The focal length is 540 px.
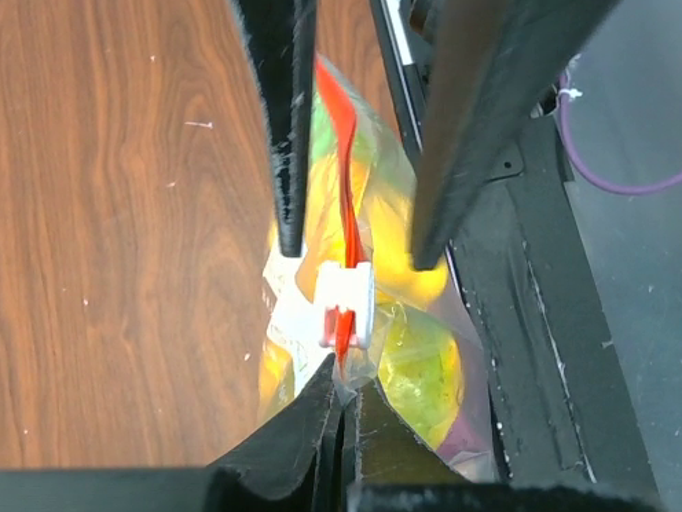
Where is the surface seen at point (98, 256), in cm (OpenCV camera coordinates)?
(-20.1, 0.1, 45.9)

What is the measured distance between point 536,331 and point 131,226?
35.0 cm

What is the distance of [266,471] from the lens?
7.2 centimetres

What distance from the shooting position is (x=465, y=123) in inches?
3.94

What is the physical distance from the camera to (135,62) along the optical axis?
0.512 m

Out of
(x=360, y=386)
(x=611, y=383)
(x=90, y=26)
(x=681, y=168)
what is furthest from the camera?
(x=90, y=26)

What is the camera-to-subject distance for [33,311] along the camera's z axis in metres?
0.447

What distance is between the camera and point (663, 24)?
50.6cm

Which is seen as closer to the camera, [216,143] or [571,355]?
[571,355]

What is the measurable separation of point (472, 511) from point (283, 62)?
0.083 meters

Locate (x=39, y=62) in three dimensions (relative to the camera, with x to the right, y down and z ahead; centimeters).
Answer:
(-27.4, -17.6, 51.3)

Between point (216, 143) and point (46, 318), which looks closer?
point (46, 318)

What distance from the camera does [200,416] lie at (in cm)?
42.0

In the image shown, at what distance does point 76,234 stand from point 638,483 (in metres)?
0.498

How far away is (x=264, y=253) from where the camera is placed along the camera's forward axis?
0.457 m

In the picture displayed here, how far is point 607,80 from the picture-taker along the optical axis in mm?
490

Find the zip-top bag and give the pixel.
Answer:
(404, 357)

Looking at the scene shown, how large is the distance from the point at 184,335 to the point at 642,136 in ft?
1.437
